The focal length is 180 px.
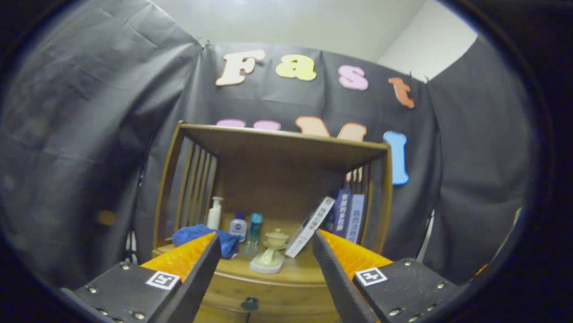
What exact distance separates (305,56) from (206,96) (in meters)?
0.686

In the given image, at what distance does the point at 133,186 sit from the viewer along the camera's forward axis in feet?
1.951

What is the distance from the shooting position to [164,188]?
1.173 ft

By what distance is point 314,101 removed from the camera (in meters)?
0.880

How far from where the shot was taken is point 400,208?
0.767 m

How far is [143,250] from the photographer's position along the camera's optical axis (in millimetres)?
554

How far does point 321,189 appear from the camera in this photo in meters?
0.729

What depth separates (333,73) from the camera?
3.179 ft

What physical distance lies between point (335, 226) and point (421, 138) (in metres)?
0.899

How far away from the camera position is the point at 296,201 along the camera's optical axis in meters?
0.710

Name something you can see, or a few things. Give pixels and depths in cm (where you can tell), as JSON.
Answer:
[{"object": "blue towel", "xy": [196, 234]}, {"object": "cabinet", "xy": [263, 290], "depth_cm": 29.2}, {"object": "bottles", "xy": [214, 213], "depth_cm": 59.8}]

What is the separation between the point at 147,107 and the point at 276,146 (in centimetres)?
66.0

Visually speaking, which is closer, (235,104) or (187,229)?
(187,229)

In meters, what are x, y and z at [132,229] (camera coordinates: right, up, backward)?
(-0.714, -0.370, -0.561)

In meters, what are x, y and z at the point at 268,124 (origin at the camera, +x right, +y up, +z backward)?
(-0.079, 0.197, -0.825)

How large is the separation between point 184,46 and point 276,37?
760 mm

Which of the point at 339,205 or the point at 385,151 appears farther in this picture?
the point at 339,205

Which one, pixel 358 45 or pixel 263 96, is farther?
pixel 358 45
